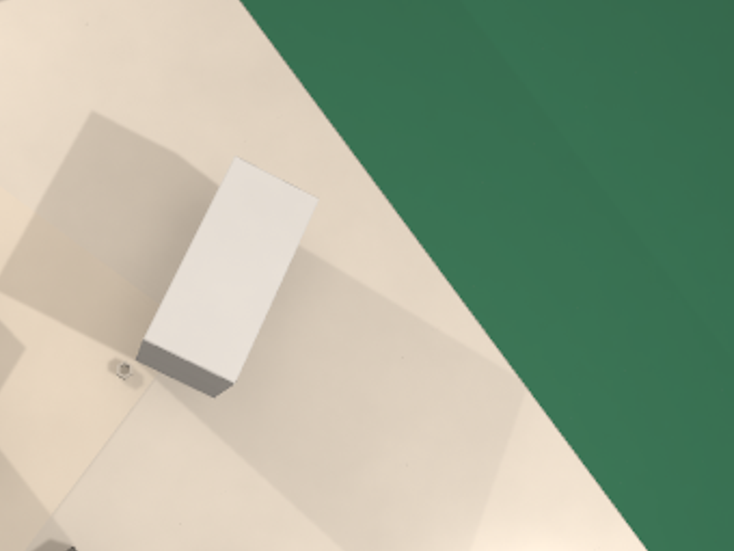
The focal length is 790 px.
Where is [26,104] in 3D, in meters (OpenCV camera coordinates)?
(-0.220, -0.111, 0.495)

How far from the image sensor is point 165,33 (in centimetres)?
54.0

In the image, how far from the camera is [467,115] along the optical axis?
166.2 centimetres

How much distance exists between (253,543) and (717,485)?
4.596ft

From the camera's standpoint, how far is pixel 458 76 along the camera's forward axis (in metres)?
1.68

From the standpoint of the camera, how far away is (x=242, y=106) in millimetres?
545

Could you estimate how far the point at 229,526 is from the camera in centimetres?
47.2

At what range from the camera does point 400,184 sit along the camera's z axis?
1574 millimetres

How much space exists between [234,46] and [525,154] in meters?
1.20

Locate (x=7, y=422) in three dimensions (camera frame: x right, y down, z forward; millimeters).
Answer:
(-213, 87, 443)

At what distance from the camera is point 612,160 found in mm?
1749

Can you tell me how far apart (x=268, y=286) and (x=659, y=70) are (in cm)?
162.7

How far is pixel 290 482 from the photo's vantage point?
1.613ft
